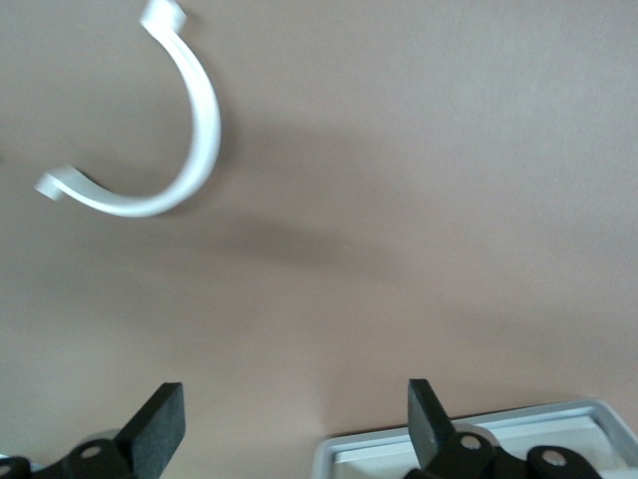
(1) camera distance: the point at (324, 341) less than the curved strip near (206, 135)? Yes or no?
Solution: no
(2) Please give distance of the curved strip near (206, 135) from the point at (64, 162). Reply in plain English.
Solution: approx 5.4 inches
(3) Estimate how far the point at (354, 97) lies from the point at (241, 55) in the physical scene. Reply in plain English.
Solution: Just about 3.5 inches.
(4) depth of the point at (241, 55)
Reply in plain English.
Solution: 11.3 inches, roughly.
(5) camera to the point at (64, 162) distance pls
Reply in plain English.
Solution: 13.1 inches from the camera.
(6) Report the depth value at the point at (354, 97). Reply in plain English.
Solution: It's roughly 11.4 inches from the lens.
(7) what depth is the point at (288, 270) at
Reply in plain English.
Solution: Somewhere near 13.7 inches.
